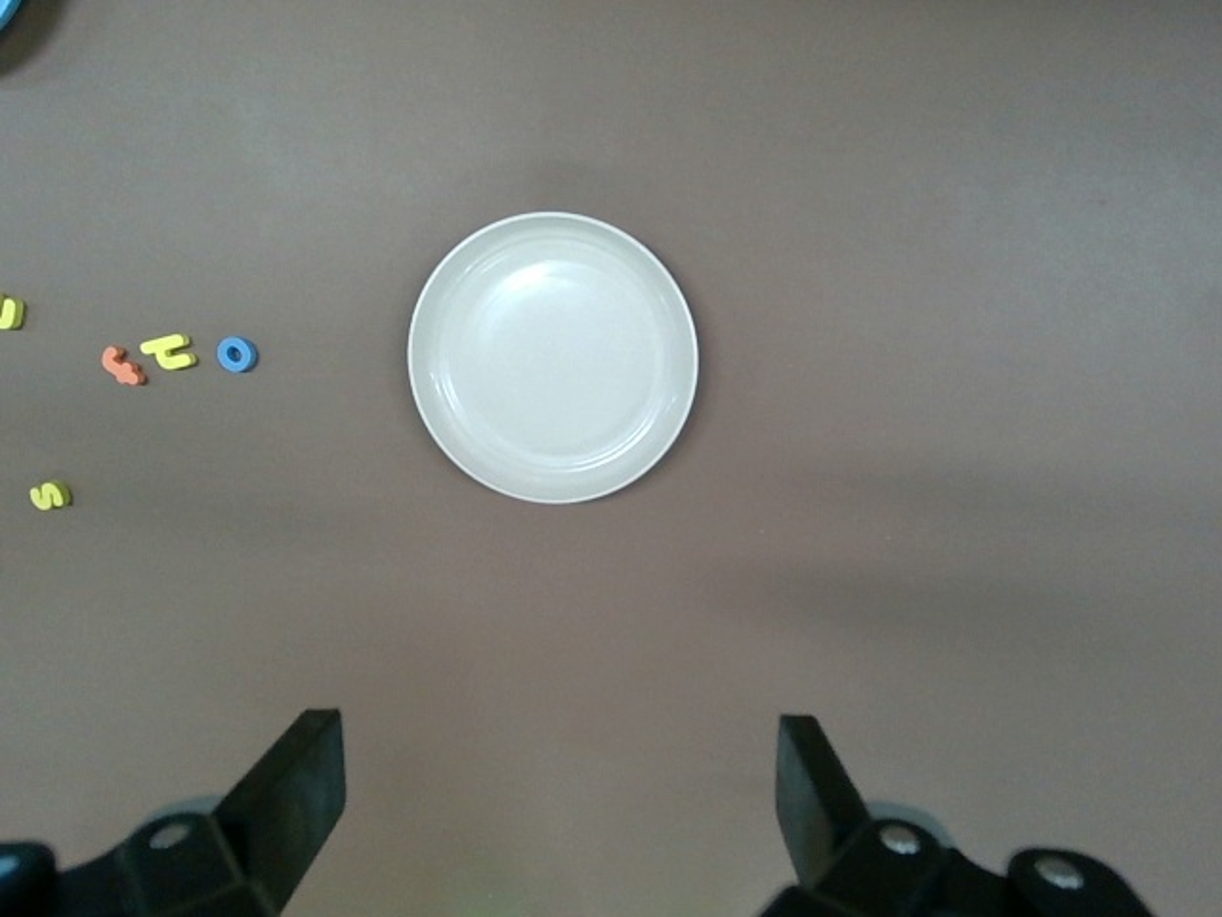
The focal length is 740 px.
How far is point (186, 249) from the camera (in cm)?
52.5
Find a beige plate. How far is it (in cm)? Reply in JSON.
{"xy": [550, 358], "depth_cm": 52.3}
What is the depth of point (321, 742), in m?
0.138
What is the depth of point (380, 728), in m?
0.606
